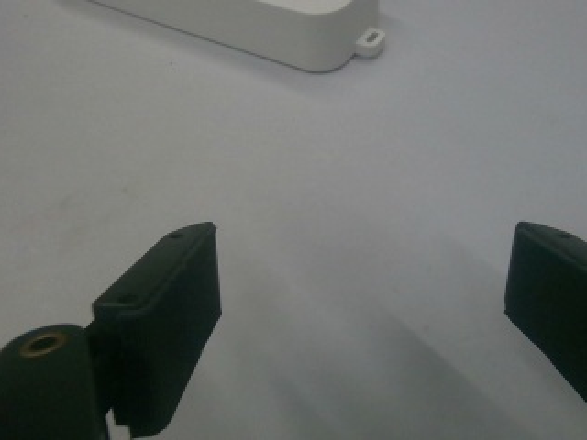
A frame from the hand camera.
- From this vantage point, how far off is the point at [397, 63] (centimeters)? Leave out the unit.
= 21.0
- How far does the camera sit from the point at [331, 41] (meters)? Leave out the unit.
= 0.195
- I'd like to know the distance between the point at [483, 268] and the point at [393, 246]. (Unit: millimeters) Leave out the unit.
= 32
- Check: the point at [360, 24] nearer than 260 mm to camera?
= Yes.
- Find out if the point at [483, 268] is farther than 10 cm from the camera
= Yes.
